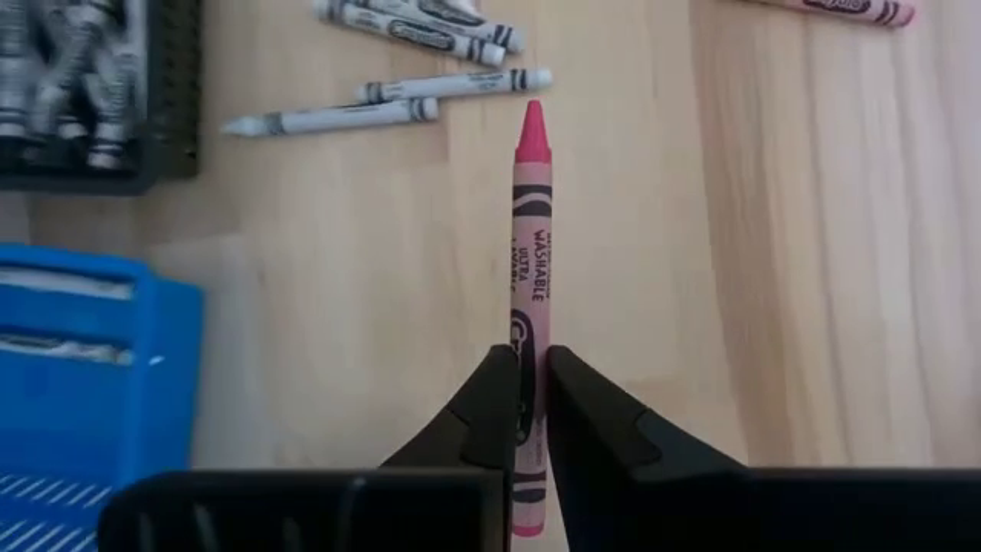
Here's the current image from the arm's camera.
From the hand's current position, the grey crayon at x=379, y=23 is to the left.
The along-axis distance from the fingertips to the grey crayon at x=379, y=23 works out to 13 cm.
Lining the jaws up with the pink-red crayon at x=532, y=154 requires a translation of 0 cm to the left and 4 cm up.
